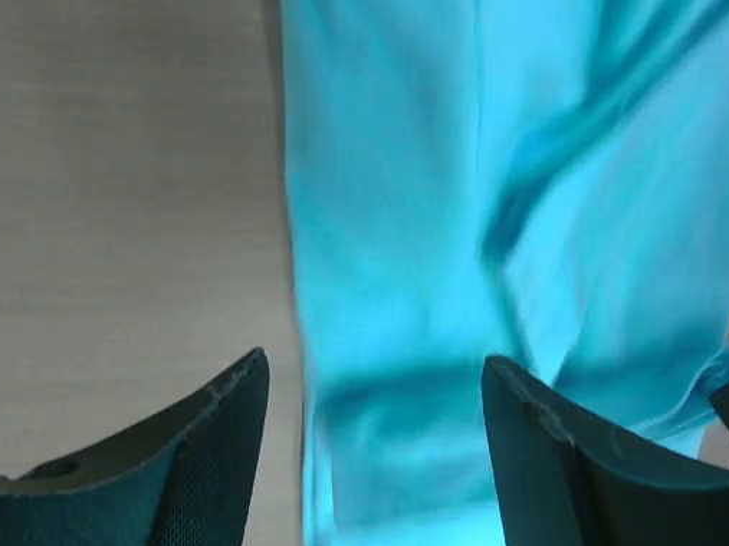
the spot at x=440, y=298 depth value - 219 millimeters
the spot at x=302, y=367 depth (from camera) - 223 millimeters
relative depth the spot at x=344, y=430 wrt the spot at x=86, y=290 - 37 millimeters
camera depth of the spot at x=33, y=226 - 187 millimeters
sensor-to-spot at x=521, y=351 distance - 234 millimeters
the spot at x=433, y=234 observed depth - 210 millimeters
